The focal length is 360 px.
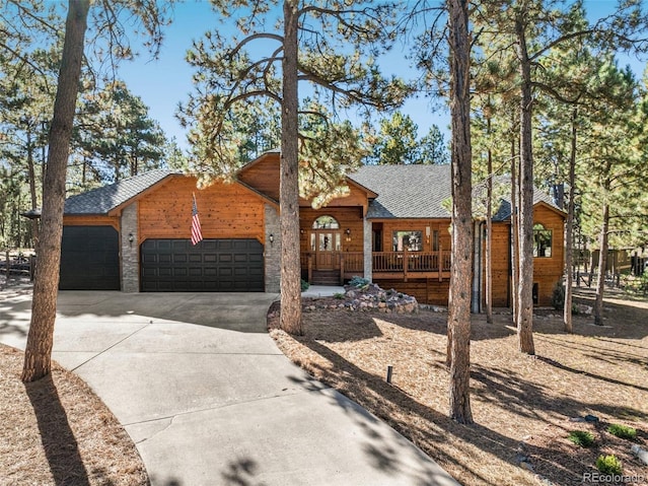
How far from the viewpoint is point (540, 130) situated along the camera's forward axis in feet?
35.6

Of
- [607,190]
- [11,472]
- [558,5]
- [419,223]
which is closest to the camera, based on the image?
[11,472]

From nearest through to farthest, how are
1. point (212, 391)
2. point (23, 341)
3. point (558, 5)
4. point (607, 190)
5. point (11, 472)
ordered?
point (11, 472), point (212, 391), point (23, 341), point (558, 5), point (607, 190)

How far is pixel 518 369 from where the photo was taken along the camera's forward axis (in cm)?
781

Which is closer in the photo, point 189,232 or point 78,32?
point 78,32

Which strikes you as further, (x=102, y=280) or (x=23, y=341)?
(x=102, y=280)

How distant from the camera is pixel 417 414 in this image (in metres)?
4.84

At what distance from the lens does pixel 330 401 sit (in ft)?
15.7

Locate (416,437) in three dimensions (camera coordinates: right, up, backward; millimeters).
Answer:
(1061, -2237, -4100)

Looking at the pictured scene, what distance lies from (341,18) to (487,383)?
8191mm

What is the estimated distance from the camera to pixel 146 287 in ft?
42.9

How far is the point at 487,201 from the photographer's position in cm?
1178

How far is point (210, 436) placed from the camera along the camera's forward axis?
151 inches

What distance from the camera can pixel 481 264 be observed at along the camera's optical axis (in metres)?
15.0

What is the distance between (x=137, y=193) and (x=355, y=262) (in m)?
8.80

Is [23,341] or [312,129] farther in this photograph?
[312,129]

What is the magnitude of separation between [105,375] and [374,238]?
13.0m

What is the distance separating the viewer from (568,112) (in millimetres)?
10107

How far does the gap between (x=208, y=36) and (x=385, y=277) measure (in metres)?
10.5

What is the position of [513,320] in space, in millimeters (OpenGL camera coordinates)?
(6509, -2645, -12241)

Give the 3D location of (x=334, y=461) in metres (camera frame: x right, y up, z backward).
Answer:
(0.10, -2.15, -3.52)

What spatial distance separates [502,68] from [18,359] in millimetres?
10741

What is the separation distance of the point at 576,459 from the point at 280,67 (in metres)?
9.22
